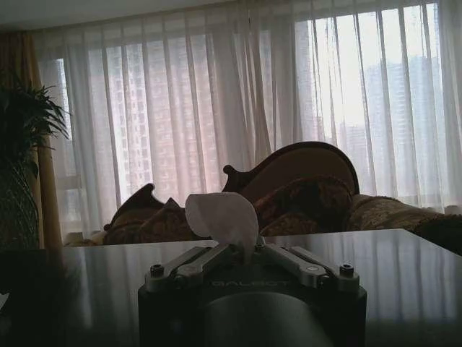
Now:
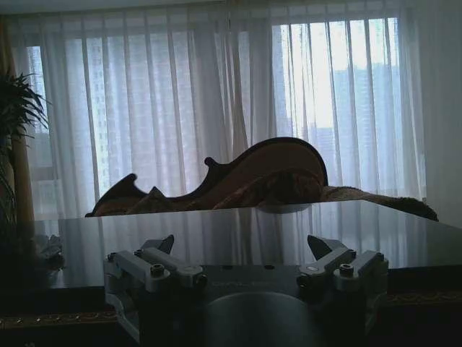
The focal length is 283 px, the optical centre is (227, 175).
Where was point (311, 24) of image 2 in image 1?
[337, 18]
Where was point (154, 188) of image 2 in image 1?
[170, 199]
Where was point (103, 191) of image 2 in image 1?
[123, 200]
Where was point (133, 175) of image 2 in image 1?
[151, 185]
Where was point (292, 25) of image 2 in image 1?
[317, 20]
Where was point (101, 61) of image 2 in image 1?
[120, 70]
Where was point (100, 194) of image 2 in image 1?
[120, 204]
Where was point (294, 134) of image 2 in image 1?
[320, 138]
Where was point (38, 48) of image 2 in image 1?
[62, 60]
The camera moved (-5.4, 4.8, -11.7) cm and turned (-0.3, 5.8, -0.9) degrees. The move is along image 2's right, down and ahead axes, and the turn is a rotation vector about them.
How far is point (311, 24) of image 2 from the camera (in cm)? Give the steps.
Match in image 1: (337, 18)
Lens distortion: small
Corrected for the turn = (337, 18) rotated by (0.3, -5.8, 0.9) degrees = (308, 23)
Parallax in x = 308 - 311 = -3 px, too small to triangulate
Estimated depth ≈ 251.8 cm
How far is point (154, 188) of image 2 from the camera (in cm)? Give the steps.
Match in image 1: (170, 199)
Lens distortion: small
Corrected for the turn = (170, 199) rotated by (0.3, -5.8, 0.9) degrees = (139, 197)
Parallax in x = 139 - 154 = -15 px
Pixels from centre = 139 - 227 = -88 px
Depth = (focal length · move right - pixels from centre · move ahead) / parallax = (283 · (-5.4) - (-88) · (-11.7)) / (-15) = (-1528.2 - 1029.6) / (-15) = -2557.8 / (-15) = 170.5 cm
